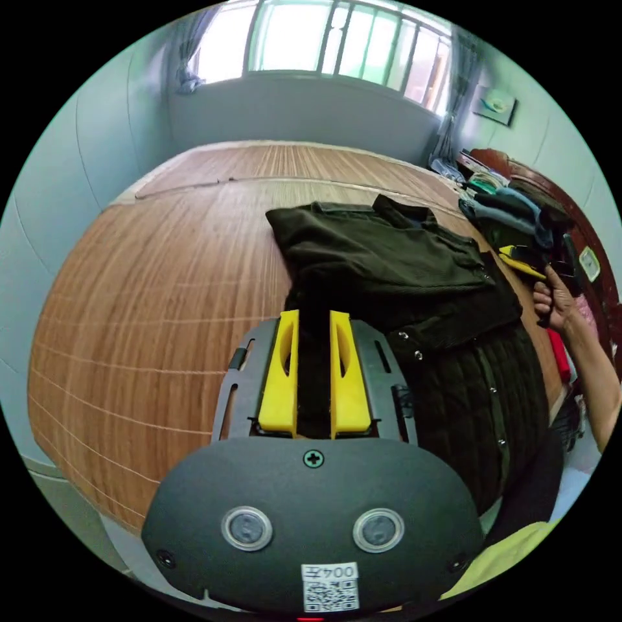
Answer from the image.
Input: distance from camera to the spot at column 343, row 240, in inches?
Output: 14.2
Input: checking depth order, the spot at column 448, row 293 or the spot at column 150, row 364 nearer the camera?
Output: spot at column 150, row 364
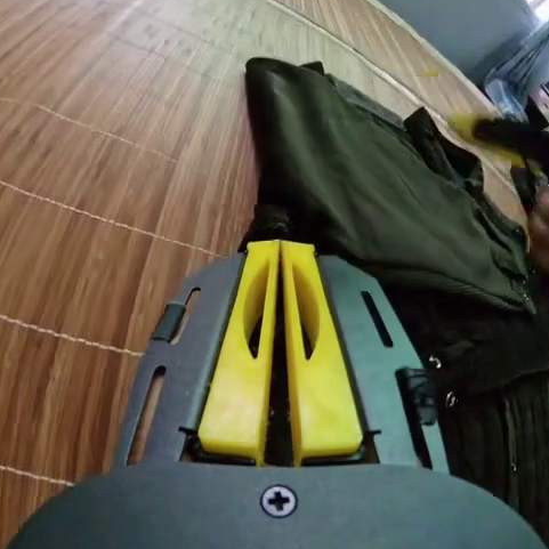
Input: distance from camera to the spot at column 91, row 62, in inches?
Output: 10.3
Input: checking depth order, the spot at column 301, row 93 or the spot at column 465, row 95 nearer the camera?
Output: spot at column 301, row 93
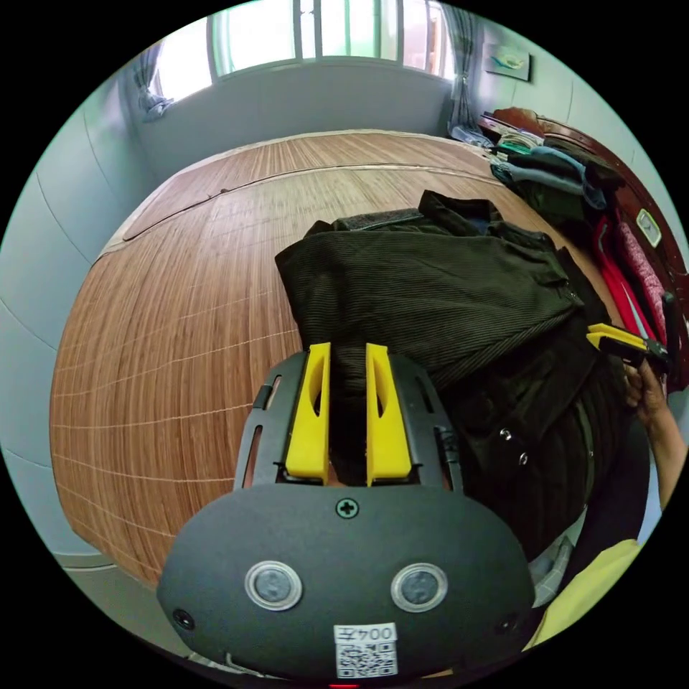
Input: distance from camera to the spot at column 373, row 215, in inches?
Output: 14.2
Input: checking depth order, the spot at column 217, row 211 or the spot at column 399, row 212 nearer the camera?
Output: spot at column 399, row 212
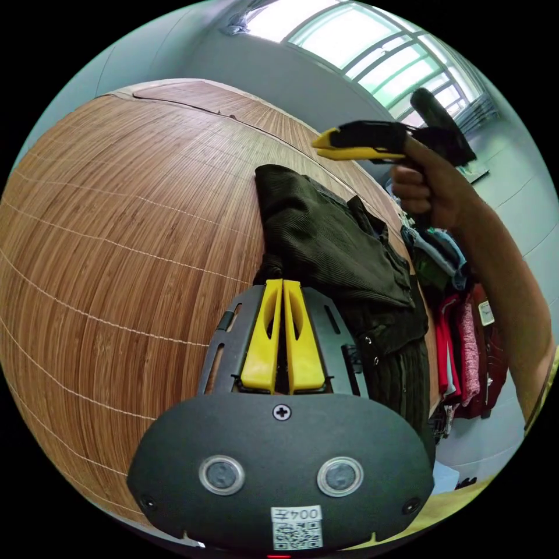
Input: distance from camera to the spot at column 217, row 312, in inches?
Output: 7.4
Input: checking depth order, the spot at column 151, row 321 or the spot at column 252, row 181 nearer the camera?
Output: spot at column 151, row 321
